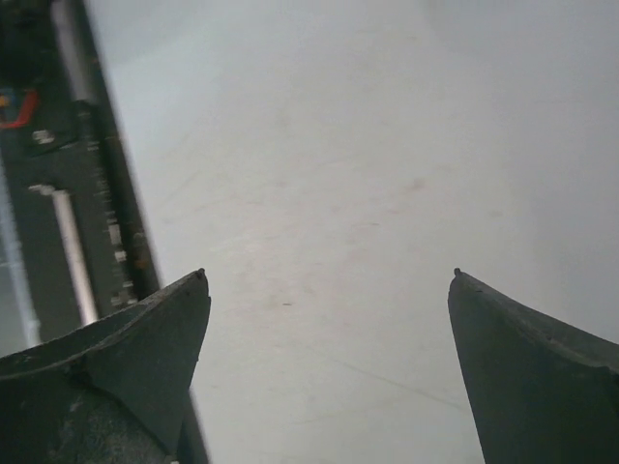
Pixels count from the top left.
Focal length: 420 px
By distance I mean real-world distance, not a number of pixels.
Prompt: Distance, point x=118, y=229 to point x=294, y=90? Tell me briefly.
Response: Just about 23.0 centimetres.

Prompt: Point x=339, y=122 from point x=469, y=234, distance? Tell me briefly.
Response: Roughly 15.7 centimetres in a straight line.

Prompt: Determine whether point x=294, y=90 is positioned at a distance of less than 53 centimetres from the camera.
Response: Yes.

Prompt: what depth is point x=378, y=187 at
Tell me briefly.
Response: Approximately 37.9 centimetres.

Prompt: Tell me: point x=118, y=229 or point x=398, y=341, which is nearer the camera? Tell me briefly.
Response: Going with point x=398, y=341.

